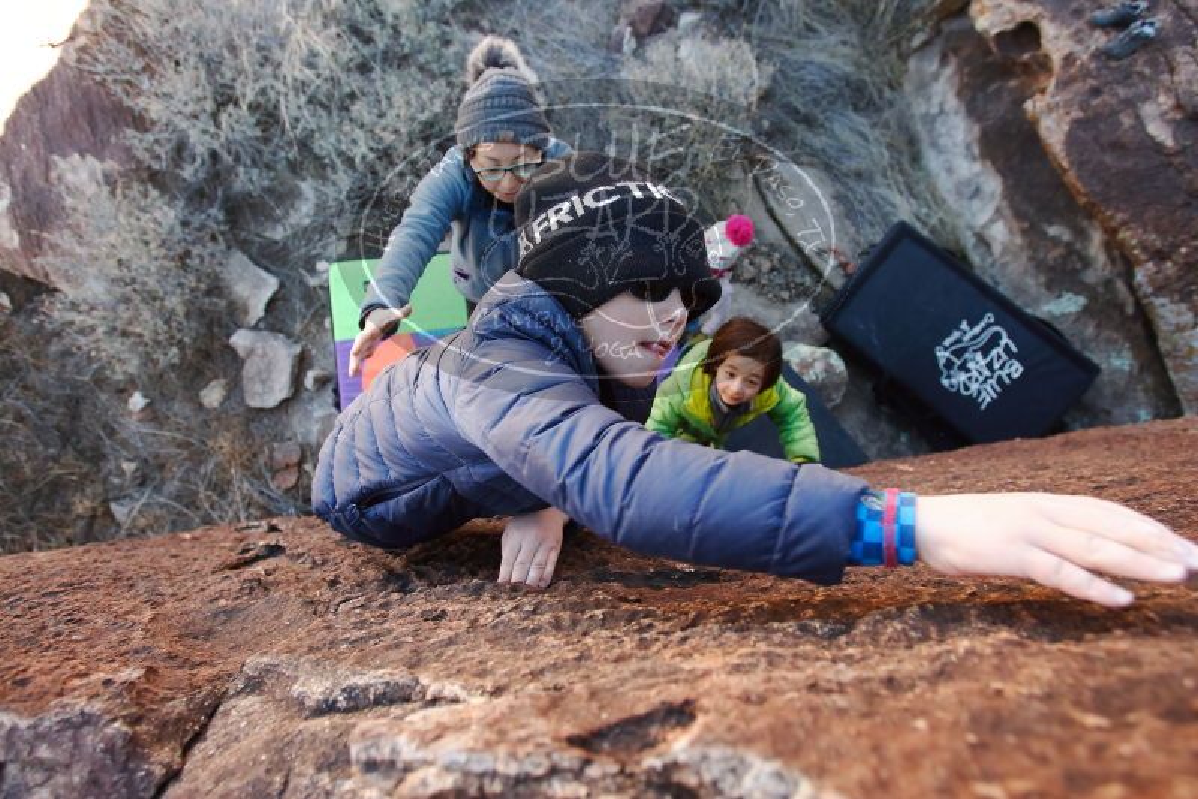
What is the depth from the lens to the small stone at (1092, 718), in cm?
71.8
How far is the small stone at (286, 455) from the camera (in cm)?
356.4
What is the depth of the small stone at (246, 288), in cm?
364.3
